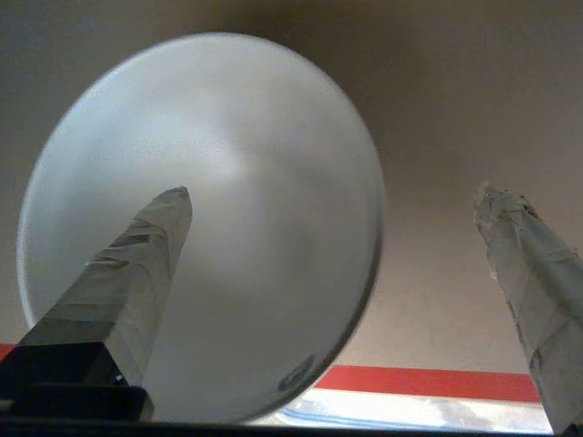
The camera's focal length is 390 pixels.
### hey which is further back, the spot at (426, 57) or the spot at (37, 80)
The spot at (37, 80).

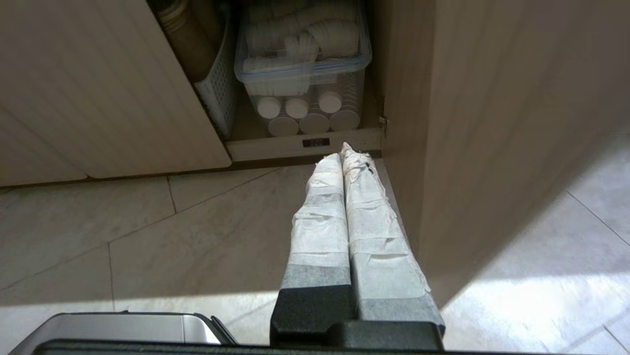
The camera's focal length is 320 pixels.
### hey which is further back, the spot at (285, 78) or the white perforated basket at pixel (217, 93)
The white perforated basket at pixel (217, 93).

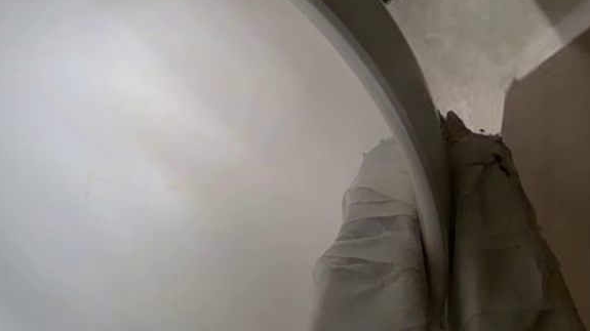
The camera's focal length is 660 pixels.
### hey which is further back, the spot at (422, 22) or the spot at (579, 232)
The spot at (422, 22).

